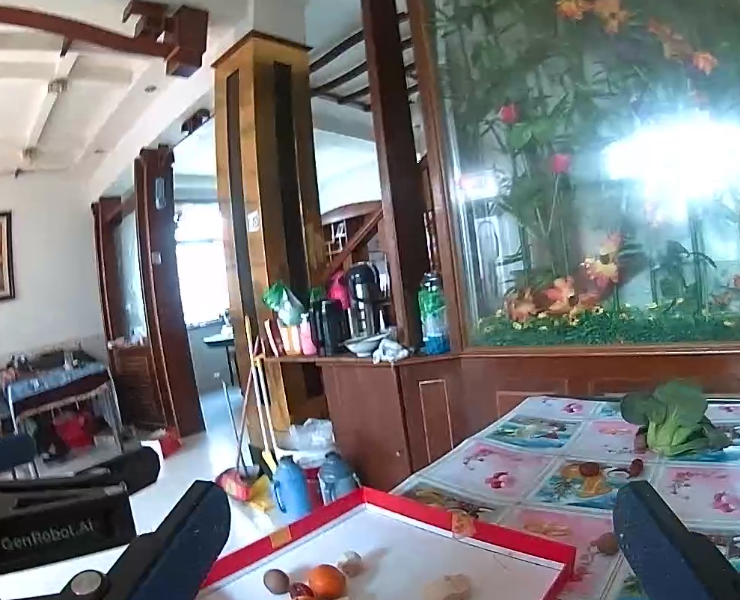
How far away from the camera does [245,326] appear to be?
232.1 centimetres

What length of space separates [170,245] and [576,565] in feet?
12.421

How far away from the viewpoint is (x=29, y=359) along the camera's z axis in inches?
140.34

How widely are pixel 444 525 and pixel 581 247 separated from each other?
125.0 centimetres

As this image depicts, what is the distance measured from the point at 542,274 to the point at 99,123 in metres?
3.893

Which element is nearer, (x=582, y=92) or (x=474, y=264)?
(x=582, y=92)

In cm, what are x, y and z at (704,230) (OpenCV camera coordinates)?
(101.9, -24.7, 114.5)

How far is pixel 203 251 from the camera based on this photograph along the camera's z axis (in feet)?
16.490

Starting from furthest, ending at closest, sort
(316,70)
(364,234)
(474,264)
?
(316,70) → (364,234) → (474,264)

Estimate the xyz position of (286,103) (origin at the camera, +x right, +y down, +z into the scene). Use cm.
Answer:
(-47.5, -108.9, 236.5)

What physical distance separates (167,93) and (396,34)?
2.086 meters

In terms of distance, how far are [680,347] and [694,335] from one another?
75 millimetres

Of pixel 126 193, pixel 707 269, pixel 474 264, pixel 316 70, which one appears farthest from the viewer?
pixel 126 193

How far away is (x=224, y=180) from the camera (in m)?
2.433

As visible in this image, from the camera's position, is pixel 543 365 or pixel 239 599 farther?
pixel 543 365

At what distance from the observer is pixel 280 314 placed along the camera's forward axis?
212.7 cm

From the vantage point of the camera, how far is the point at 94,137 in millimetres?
3554

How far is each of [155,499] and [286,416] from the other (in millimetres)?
977

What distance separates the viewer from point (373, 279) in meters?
2.080

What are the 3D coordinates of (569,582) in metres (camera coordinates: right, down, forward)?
(0.162, 0.233, 0.304)

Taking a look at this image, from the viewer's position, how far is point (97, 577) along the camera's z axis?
63 millimetres

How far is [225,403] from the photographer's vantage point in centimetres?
426.3
